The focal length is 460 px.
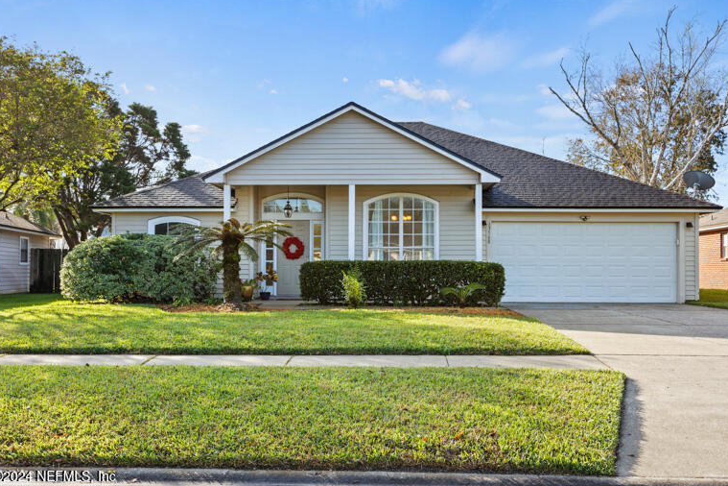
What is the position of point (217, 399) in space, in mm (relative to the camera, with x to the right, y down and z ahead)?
(-1255, 1334, 3950)

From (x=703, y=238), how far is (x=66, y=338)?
24963 mm

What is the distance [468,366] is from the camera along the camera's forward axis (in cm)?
518

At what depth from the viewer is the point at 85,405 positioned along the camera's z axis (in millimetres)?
3820

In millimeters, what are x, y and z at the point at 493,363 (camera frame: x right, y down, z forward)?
(1527, 1418, 5384)

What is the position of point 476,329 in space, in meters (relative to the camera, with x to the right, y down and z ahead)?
(1.74, 1.35, 7.10)

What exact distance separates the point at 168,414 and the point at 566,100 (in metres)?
24.5

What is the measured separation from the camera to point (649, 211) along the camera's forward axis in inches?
497

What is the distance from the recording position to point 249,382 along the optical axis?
4.43 m

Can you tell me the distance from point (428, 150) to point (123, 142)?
19.0 m

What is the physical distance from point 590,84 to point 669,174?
25.7 ft

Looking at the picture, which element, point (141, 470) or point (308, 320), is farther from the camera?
point (308, 320)

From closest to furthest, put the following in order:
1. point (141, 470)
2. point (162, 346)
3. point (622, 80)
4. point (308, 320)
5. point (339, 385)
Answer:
point (141, 470)
point (339, 385)
point (162, 346)
point (308, 320)
point (622, 80)

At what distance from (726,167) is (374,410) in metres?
32.4

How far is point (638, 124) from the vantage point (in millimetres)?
24031

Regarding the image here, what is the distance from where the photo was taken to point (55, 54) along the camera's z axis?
43.6ft

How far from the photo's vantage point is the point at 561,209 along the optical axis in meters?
12.6

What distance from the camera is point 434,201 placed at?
12867mm

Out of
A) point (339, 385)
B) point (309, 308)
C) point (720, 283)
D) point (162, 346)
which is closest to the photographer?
point (339, 385)

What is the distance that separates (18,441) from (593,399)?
177 inches

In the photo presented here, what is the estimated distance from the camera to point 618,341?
6.73 meters

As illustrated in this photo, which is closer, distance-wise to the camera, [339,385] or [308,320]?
[339,385]

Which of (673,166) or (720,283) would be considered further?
(673,166)
